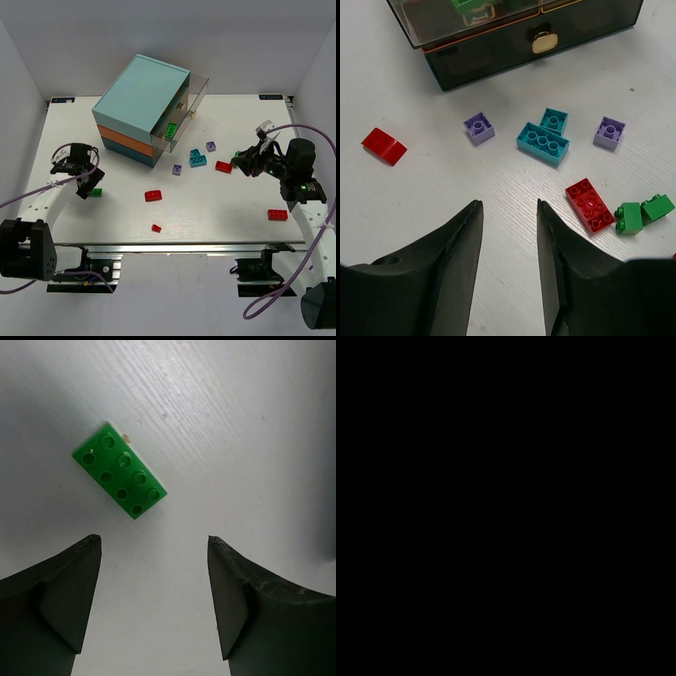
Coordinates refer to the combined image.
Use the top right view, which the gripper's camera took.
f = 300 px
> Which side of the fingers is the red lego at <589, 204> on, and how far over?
3.4 inches right
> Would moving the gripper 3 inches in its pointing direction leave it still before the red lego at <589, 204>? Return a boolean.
true
